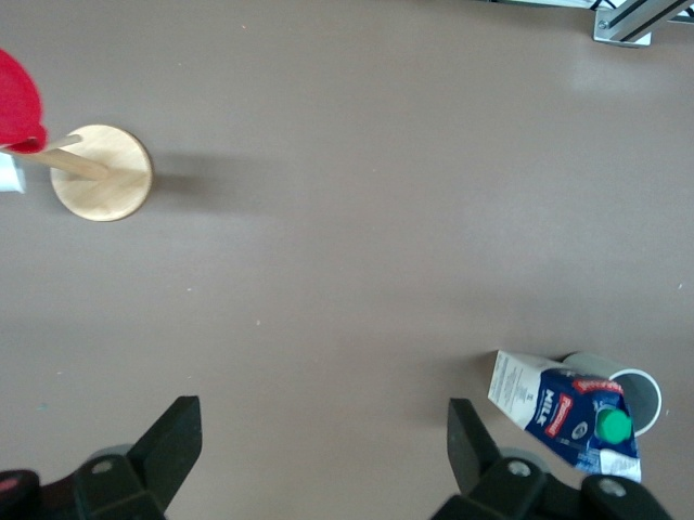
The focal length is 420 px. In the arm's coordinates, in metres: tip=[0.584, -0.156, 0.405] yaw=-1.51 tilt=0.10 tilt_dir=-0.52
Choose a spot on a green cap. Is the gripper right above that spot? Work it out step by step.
Green cap: at (613, 427)
Going straight down, the gripper lands at: (327, 308)
Offset right in the picture ≈ 0.273 m
Offset up in the picture ≈ -0.101 m
Picture right, in the arm's axes = (cos(yaw), sin(yaw)) = (cos(-1.51), sin(-1.51)) = (0.061, -0.998)
Picture up, in the arm's axes = (-sin(yaw), cos(yaw)) = (0.998, 0.061)
Move = offset right * picture right + offset up * picture up = 0.273 * (0.061, -0.998) + (-0.101) * (0.998, 0.061) = (-0.084, -0.279) m
New position = tip + move = (0.584, -0.156) + (-0.084, -0.279) = (0.500, -0.435) m
Length of the move = sqrt((-0.084)^2 + (-0.279)^2) = 0.291 m
Lined up (within 0.02 m)? 0.291 >= 0.02, so no
